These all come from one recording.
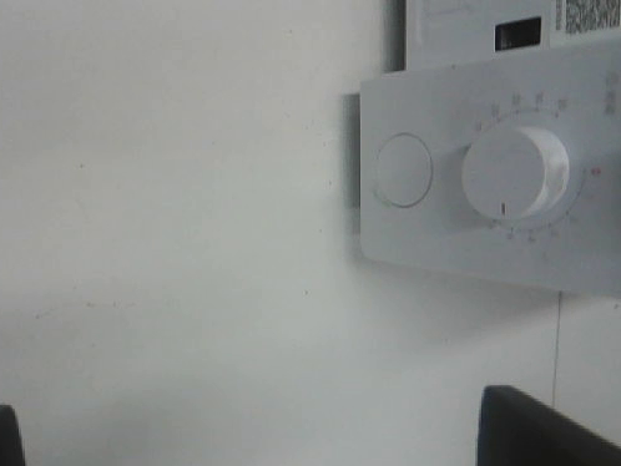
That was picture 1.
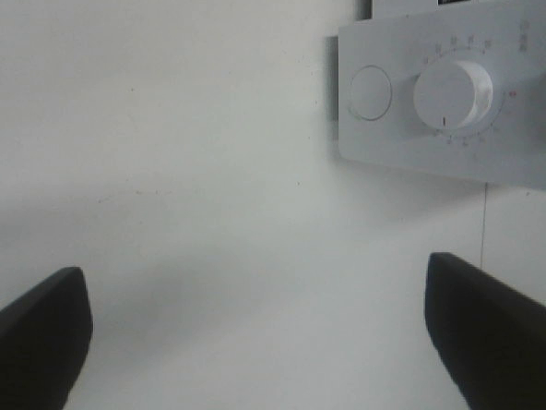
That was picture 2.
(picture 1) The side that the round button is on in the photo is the right.
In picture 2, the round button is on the right.
